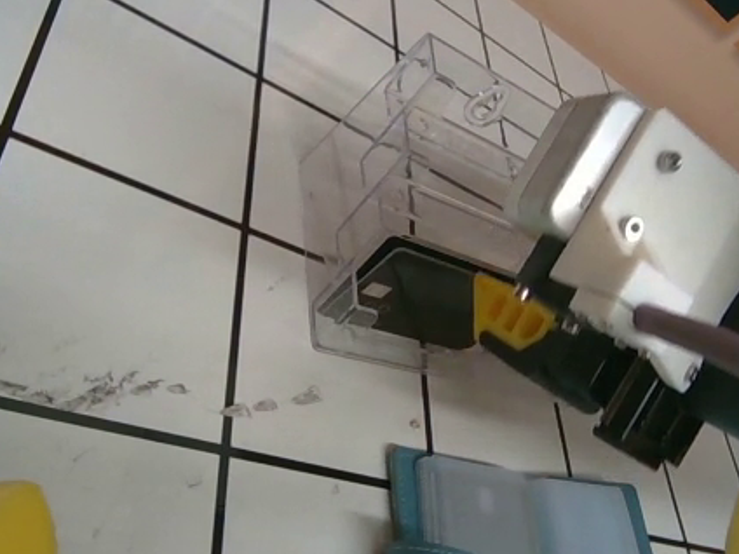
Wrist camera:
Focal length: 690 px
(1) Find the distance between the surface at (x=513, y=302) and the surface at (x=124, y=324).
Solution: 0.142 m
(2) Which is the closer of the two, the surface at (x=283, y=479) or the surface at (x=708, y=68)?
Solution: the surface at (x=283, y=479)
(3) Distance of the surface at (x=542, y=535) from camera < 0.66 m? Yes or no?
Solution: yes
(4) Which has the lower depth value, the surface at (x=124, y=324) or the surface at (x=610, y=140)?
Solution: the surface at (x=610, y=140)
(5) How far into the scene is the surface at (x=293, y=65), counting from the camera?
Solution: 0.383 m
(6) Compute the depth of the surface at (x=513, y=302) in camera coordinates.
Solution: 0.261 m
